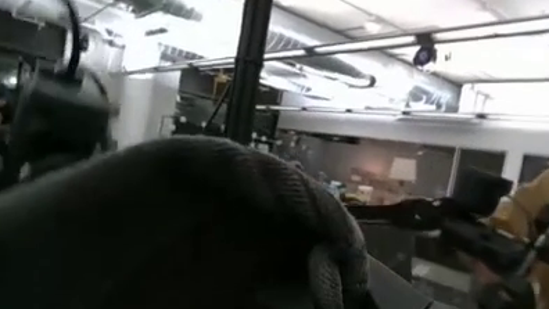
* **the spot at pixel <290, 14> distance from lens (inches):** 185.7
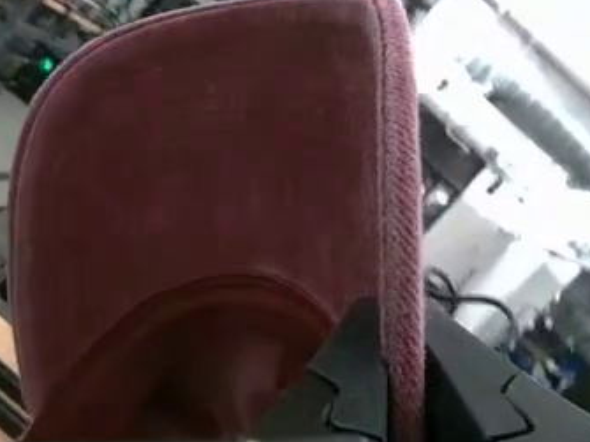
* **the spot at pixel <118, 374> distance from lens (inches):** 6.4
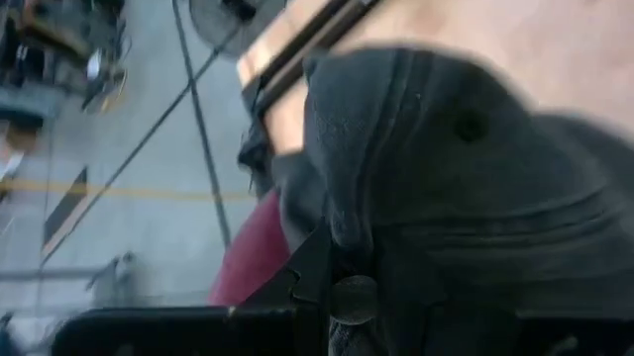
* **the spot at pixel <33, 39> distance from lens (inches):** 135.6
